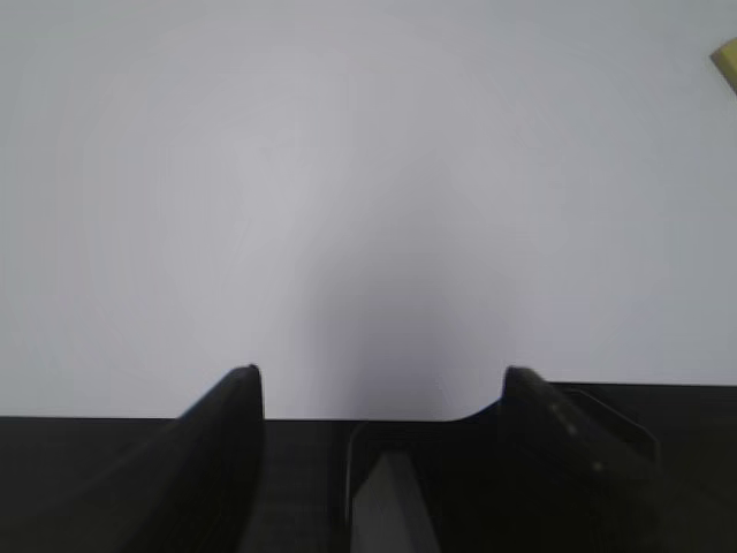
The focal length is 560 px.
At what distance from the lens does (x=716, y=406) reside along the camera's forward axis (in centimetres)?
34.0

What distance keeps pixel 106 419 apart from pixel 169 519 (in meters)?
0.284

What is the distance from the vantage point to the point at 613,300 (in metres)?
0.342

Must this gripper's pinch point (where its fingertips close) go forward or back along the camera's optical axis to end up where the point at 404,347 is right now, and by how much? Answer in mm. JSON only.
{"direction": "forward", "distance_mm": 212}

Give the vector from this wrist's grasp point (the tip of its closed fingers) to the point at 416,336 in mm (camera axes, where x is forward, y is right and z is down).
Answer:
(213, 26, 15)

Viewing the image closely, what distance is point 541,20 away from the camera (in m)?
0.354

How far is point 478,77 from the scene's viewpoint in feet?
1.146

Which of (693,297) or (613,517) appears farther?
(693,297)

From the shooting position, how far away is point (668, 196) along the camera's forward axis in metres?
0.349

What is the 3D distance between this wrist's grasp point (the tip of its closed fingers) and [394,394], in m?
0.216

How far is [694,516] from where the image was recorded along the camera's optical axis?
6.8cm

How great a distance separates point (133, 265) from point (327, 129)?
0.139 meters

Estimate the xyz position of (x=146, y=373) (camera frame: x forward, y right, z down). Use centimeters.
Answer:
(32.4, -12.6, 6.6)

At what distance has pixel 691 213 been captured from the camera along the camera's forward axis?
34.8 cm

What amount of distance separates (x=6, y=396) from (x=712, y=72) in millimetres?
461

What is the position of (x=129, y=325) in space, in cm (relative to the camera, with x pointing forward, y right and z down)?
(32.6, -13.7, 3.9)

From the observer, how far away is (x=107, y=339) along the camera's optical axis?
32.5 cm

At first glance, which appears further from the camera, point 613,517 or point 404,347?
point 404,347

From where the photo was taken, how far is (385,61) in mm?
347

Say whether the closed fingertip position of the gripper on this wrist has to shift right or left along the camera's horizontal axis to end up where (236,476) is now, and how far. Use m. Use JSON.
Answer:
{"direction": "left", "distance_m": 0.026}

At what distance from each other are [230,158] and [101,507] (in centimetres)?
28.6

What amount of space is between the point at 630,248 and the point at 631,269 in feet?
0.041

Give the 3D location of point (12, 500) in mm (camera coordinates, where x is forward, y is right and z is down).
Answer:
(311, -195, 133)

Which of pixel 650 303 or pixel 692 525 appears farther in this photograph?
pixel 650 303
